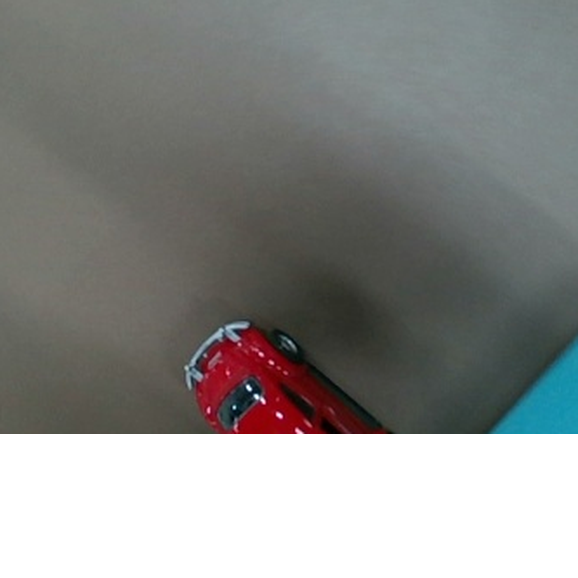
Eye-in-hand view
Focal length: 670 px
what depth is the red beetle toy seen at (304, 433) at 254 mm
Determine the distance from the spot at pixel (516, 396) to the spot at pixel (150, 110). 193 mm
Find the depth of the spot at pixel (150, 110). 274 mm
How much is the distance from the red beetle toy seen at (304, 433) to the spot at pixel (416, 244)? 87 mm
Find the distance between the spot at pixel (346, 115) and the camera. 268 mm
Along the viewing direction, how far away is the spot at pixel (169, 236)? 282 mm
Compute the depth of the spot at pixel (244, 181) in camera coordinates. 276 mm
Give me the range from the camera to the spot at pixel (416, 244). 274 mm
